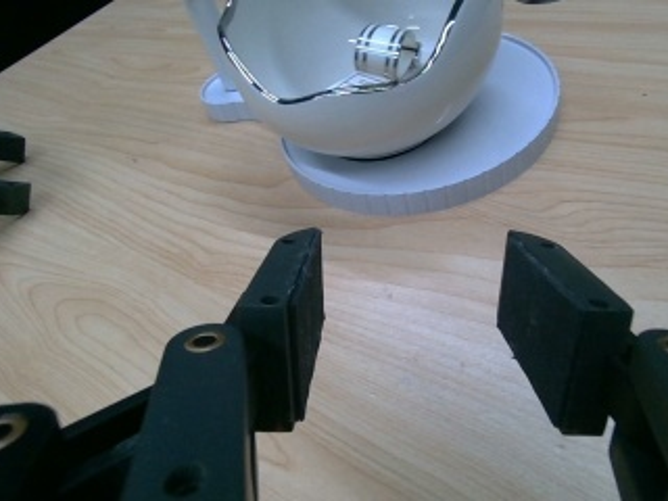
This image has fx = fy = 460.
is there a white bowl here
Yes.
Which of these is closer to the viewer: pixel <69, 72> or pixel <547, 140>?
Pixel <547, 140>.
